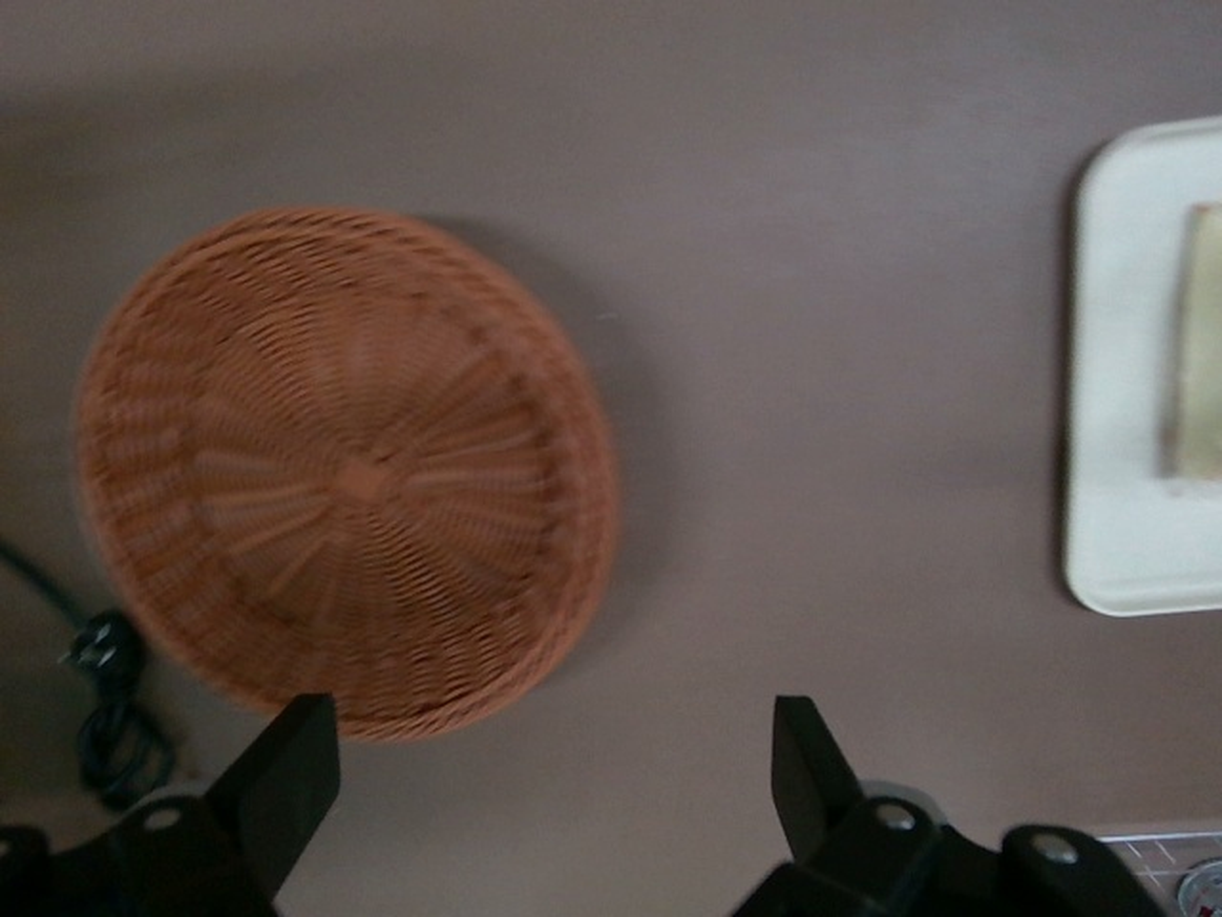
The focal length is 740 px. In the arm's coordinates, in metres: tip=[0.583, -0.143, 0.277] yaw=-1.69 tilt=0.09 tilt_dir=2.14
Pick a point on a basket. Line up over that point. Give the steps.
Basket: at (342, 469)
Going straight down, the gripper lands at: (624, 454)
Offset right in the image ≈ -0.164 m
Offset up in the image ≈ -0.005 m
Image right, in the arm's axes = (cos(yaw), sin(yaw)) = (cos(-1.69), sin(-1.69)) = (-0.119, -0.993)
Image up, in the arm's axes = (-sin(yaw), cos(yaw)) = (0.993, -0.119)
Move = offset right * image right + offset up * image up = -0.164 * (-0.119, -0.993) + (-0.005) * (0.993, -0.119) = (0.015, 0.163) m
Goal = tip + move = (0.583, -0.143) + (0.015, 0.163) = (0.598, 0.020) m
Length of the move = sqrt(0.015^2 + 0.163^2) = 0.164 m
Lined up before moving (within 0.02 m)? 0.164 >= 0.02, so no
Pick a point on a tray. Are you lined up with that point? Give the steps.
Tray: at (1127, 383)
Going straight down, the gripper lands at: (624, 454)
Offset right in the image ≈ 0.275 m
Offset up in the image ≈ 0.041 m
Image right, in the arm's axes = (cos(yaw), sin(yaw)) = (cos(-1.69), sin(-1.69)) = (-0.119, -0.993)
Image up, in the arm's axes = (-sin(yaw), cos(yaw)) = (0.993, -0.119)
Move = offset right * image right + offset up * image up = 0.275 * (-0.119, -0.993) + 0.041 * (0.993, -0.119) = (0.008, -0.278) m
Goal = tip + move = (0.583, -0.143) + (0.008, -0.278) = (0.591, -0.421) m
Length of the move = sqrt(0.008^2 + (-0.278)^2) = 0.278 m
Lined up (within 0.02 m)? 0.278 >= 0.02, so no
